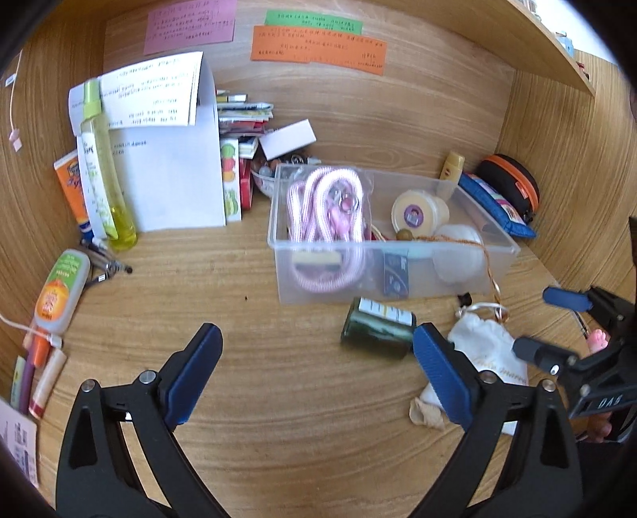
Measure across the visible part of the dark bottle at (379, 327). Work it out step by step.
Physical size ≈ 3.6 cm
Edge pixels: (373, 352), (386, 305)
Size in pixels = √((386 - 373)² + (352 - 305)²) = 49 px
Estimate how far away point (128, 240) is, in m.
0.243
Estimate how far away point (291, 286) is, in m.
0.203
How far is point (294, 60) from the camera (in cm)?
27.7
